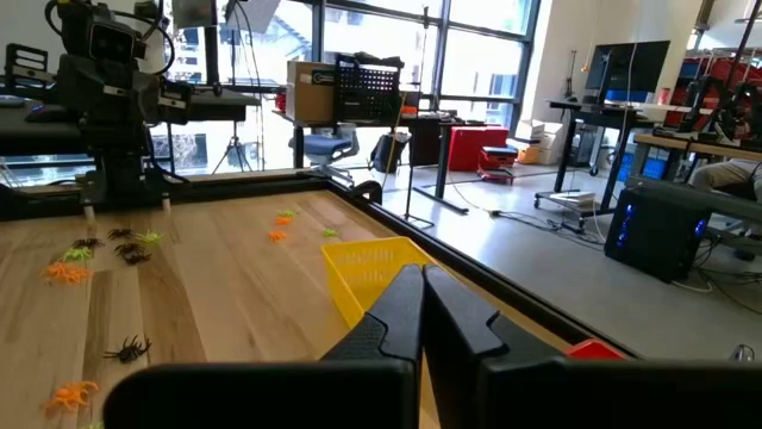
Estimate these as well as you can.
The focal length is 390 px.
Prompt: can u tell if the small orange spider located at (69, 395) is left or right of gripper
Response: Left

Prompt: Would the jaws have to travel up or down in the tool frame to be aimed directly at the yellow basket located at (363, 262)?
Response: Down

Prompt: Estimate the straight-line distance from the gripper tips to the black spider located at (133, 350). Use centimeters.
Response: Approx. 34.1 cm

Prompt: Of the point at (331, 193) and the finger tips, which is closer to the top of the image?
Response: The point at (331, 193)

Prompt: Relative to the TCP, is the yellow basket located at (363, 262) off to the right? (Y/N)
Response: N

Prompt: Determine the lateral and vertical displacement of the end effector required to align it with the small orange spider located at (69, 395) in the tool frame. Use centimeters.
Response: Left: 25.2 cm / down: 17.2 cm

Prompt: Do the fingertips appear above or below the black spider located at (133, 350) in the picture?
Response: Above

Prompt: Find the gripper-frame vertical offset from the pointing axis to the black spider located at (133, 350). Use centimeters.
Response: Down: 17.4 cm

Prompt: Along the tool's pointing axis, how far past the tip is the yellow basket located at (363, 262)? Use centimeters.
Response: Approx. 31.3 cm

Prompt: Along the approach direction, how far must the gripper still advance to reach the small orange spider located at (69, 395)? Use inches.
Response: Approx. 4.9 in

